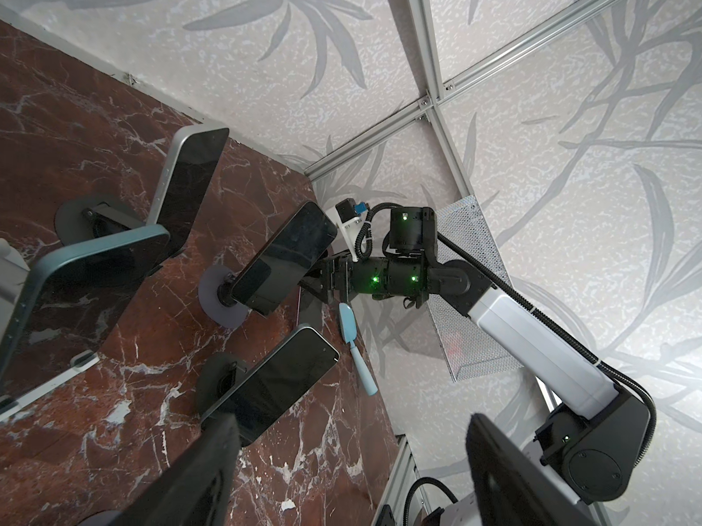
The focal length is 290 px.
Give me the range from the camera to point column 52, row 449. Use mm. 218 millimeters
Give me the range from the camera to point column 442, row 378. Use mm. 756 millimeters
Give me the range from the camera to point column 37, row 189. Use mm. 263 millimeters
